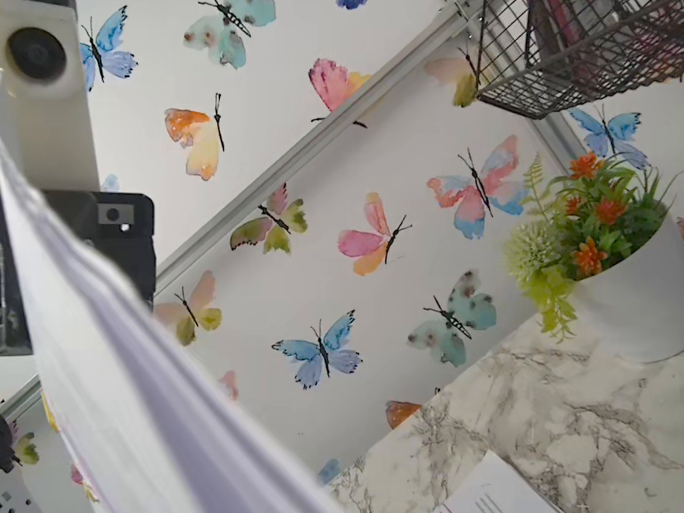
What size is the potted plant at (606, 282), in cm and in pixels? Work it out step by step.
Physical size ≈ 18.7 cm
Endpoints: (569, 172), (633, 360)
Size in the image = √((633 − 569)² + (360 − 172)²) = 199 px
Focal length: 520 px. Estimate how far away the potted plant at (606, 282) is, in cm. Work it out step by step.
Distance from the camera = focal length × physical size / size in the image = 520 × 18.7 / 199 = 48.9 cm
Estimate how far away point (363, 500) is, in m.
0.684
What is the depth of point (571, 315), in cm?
47.6
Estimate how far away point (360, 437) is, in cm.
84.8
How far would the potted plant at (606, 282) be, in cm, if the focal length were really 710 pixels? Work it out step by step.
Distance from the camera = focal length × physical size / size in the image = 710 × 18.7 / 199 = 66.7 cm
